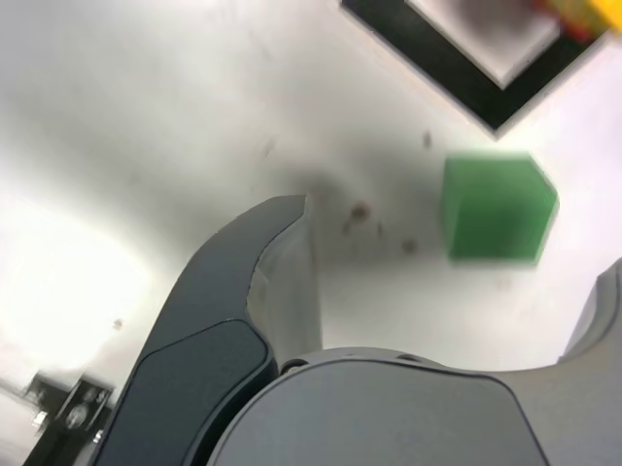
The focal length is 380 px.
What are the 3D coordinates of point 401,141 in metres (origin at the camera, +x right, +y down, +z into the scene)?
(0.048, -0.047, 0.192)

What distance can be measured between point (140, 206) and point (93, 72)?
3.20 inches

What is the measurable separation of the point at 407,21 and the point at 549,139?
0.090 meters

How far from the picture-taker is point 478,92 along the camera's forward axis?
0.568ft

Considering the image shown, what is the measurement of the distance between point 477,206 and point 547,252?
0.309 feet

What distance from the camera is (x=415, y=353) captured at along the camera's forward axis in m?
0.299

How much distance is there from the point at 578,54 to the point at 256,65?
140mm

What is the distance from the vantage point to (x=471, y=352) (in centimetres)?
29.0

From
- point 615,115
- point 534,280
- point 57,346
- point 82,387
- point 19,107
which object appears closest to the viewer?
point 615,115

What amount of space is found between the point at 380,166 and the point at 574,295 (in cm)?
15.8

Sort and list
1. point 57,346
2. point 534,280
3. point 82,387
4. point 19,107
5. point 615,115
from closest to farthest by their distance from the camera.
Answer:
1. point 615,115
2. point 19,107
3. point 534,280
4. point 57,346
5. point 82,387

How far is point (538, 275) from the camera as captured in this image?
0.235 metres

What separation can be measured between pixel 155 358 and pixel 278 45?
0.488 ft

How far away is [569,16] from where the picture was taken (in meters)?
0.151

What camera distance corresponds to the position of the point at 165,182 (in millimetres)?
225

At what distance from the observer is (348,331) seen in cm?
29.2

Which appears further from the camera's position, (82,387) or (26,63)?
(82,387)

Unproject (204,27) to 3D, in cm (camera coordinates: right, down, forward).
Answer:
(-4.7, -9.3, 17.0)

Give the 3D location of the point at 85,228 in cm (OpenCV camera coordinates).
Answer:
(-15.2, -0.3, 25.7)

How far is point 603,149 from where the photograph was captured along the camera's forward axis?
18.3 centimetres

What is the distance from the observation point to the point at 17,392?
1.424 feet

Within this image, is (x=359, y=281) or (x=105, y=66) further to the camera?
(x=359, y=281)

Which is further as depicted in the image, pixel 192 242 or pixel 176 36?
pixel 192 242
